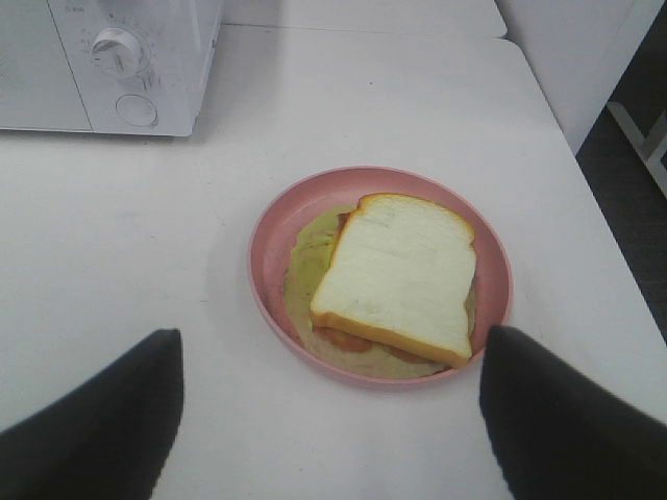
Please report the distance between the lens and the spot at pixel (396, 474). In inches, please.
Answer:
13.4in
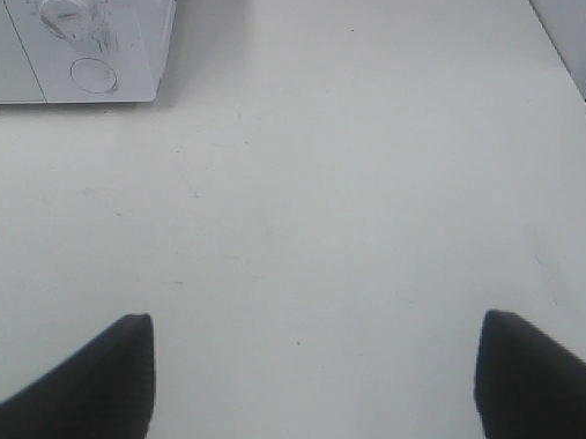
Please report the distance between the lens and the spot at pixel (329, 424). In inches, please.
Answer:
13.8in
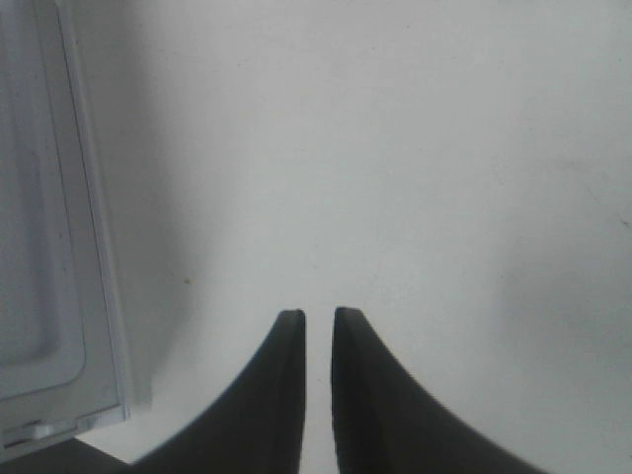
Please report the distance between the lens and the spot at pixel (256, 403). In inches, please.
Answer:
3.0in
